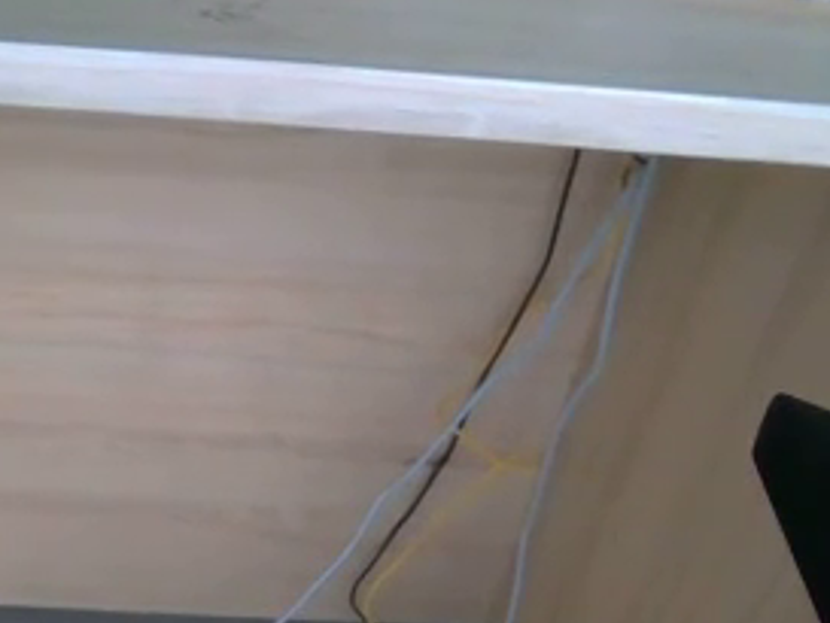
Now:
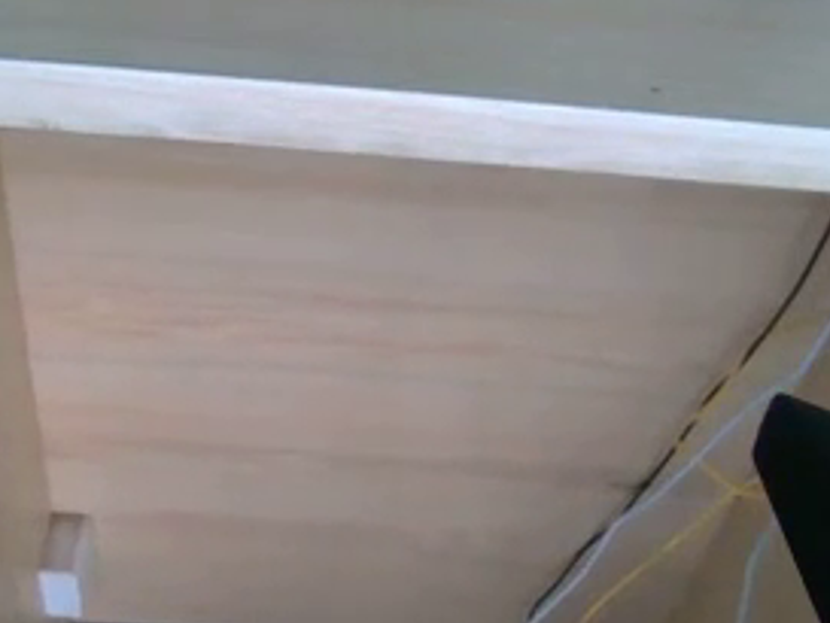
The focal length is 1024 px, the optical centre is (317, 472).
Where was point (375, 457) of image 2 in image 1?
[165, 432]
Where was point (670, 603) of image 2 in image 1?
[492, 583]
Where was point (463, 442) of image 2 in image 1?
[249, 416]
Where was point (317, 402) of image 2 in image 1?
[95, 376]
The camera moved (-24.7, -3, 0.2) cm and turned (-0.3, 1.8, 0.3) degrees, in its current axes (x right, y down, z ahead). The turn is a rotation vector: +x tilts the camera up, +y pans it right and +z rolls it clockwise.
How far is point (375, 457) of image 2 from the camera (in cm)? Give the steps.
In image 1: (165, 432)
Lens distortion: small
With the camera's turn undone = (165, 432) rotated by (0.3, -1.8, -0.3) degrees = (132, 427)
Disparity in x = 132 - 375 = -243 px
Pixels from centre = 132 - 317 = -185 px
Depth = (focal length * move right - pixels from centre * move ahead) / disparity = (1024 * (-24.7) - (-185) * 0.2) / (-243) = (-25292.8 - (-37)) / (-243) = -25255.8 / (-243) = 103.9 cm
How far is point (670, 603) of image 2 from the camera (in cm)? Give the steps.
In image 1: (492, 583)
Lens distortion: small
With the camera's turn undone = (492, 583) rotated by (0.3, -1.8, -0.3) degrees = (460, 576)
Disparity in x = 460 - 670 = -210 px
Pixels from centre = 460 - 317 = 143 px
Depth = (focal length * move right - pixels from centre * move ahead) / disparity = (1024 * (-24.7) - 143 * 0.2) / (-210) = (-25292.8 - 28.6) / (-210) = -25321.4 / (-210) = 120.6 cm
